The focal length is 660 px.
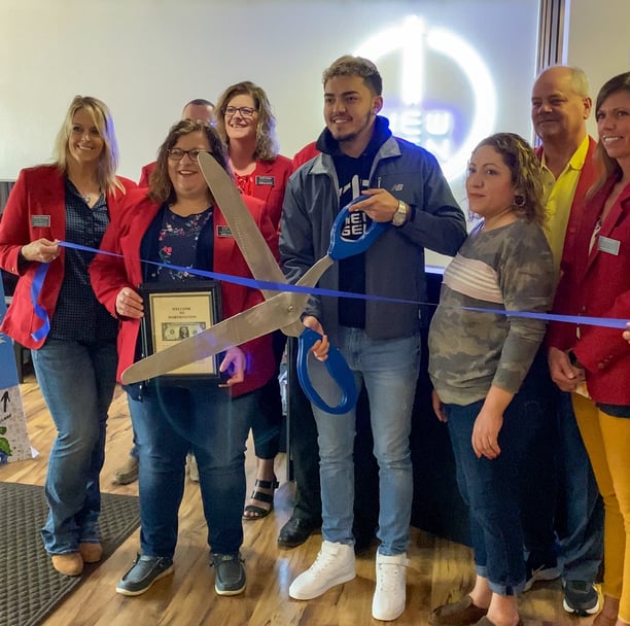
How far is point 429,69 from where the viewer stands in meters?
4.27

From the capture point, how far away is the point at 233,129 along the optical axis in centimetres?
241

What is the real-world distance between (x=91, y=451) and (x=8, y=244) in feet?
2.22

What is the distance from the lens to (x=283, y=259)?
1.94 meters

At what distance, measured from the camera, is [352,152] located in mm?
1854

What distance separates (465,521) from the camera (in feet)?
7.41

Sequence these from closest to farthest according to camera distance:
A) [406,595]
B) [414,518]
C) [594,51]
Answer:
[406,595], [414,518], [594,51]

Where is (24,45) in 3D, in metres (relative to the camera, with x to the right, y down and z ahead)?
(-2.11, -1.94, 4.80)

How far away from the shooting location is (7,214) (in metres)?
1.98

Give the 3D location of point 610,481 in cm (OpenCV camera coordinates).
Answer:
(75, 42, 166)

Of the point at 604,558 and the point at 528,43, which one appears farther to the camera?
the point at 528,43

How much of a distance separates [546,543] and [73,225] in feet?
5.67

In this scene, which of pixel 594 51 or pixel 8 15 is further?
pixel 8 15

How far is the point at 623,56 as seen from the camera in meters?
2.96

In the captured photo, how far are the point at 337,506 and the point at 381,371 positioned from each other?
468 millimetres

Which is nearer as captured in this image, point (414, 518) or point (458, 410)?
point (458, 410)

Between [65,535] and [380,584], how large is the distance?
3.30 feet

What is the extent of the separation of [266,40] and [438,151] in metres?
1.40

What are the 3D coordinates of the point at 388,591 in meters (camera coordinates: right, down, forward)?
(0.21, 0.81, 1.91)

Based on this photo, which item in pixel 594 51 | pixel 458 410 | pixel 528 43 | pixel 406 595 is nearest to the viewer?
pixel 458 410

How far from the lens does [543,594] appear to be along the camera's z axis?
2027mm

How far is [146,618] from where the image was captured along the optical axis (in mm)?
1899

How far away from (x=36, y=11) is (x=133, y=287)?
3.86 metres
